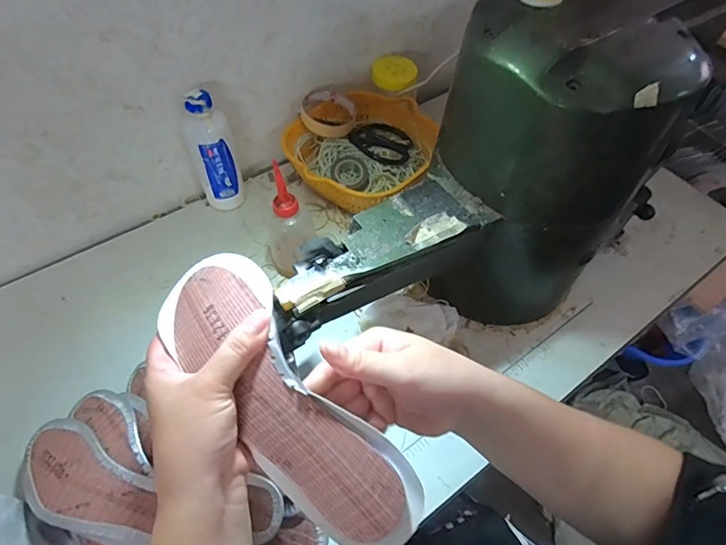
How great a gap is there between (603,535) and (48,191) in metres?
0.66

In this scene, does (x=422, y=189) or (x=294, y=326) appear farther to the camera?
(x=422, y=189)

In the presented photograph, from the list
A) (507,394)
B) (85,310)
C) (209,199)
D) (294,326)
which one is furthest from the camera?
(209,199)

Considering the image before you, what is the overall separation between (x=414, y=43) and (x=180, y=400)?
67.6 centimetres

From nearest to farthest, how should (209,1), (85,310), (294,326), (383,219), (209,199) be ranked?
(294,326)
(383,219)
(209,1)
(85,310)
(209,199)

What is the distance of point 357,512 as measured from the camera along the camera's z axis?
11.07 inches

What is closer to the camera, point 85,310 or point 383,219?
point 383,219

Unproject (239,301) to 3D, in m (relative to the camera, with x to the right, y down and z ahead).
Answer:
(-0.089, 0.021, 0.323)

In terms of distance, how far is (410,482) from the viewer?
28.3 cm

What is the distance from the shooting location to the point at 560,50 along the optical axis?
13.24 inches

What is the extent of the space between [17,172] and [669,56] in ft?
2.13

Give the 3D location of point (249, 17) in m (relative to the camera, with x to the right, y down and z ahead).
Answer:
(-0.138, -0.309, 0.544)

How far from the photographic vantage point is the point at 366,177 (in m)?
0.65

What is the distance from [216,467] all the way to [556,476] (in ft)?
0.80

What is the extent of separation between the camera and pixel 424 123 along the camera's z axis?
0.69 meters

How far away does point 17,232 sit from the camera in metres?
0.54

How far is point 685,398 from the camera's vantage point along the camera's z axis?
4.183 feet

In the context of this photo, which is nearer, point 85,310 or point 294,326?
point 294,326

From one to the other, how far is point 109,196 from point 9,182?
0.11 meters

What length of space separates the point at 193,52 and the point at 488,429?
0.51m

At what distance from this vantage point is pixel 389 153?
0.66m

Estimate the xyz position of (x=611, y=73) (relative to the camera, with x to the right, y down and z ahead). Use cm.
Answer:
(18.9, -15.2, 34.2)

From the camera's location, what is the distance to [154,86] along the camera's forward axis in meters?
0.53
